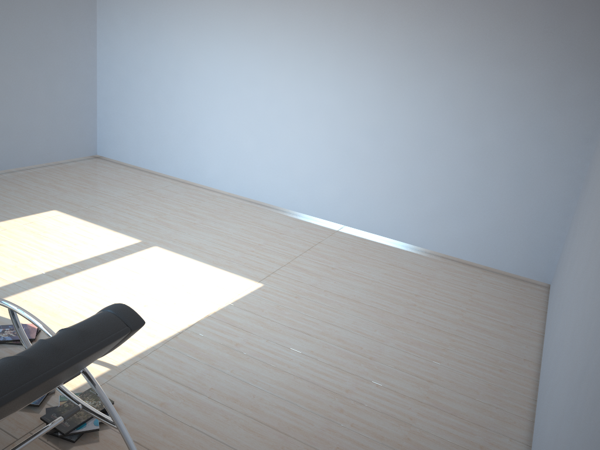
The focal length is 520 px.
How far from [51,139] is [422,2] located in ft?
16.4

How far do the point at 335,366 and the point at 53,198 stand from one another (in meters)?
4.01

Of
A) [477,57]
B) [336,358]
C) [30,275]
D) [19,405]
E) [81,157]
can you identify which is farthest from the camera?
[81,157]

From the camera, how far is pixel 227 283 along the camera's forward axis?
446 cm

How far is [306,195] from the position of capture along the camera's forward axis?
6.29 m

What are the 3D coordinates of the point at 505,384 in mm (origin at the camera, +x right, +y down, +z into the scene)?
(1420, 1097, 3584)

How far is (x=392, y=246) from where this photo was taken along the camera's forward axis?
582 centimetres

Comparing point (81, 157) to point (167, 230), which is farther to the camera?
point (81, 157)

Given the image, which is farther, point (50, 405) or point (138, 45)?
point (138, 45)

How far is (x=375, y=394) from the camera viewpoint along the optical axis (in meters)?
3.29

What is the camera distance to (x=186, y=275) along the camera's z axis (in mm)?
4498

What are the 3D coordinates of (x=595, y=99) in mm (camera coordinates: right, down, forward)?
(2668, -1131, 4698)

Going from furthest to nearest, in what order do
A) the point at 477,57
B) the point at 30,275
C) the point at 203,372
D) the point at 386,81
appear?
1. the point at 386,81
2. the point at 477,57
3. the point at 30,275
4. the point at 203,372

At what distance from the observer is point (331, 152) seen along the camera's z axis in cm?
600

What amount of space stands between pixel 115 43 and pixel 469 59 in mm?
4676

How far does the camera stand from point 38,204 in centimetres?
562

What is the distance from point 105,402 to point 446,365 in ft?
7.74

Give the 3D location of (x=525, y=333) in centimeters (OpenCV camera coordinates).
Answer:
(187, 90, 431)

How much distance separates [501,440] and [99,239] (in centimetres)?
381

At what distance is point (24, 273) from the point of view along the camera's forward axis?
416 centimetres

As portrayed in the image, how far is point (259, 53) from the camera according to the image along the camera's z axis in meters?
6.10

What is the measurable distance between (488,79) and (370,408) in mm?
3462

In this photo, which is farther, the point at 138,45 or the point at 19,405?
the point at 138,45
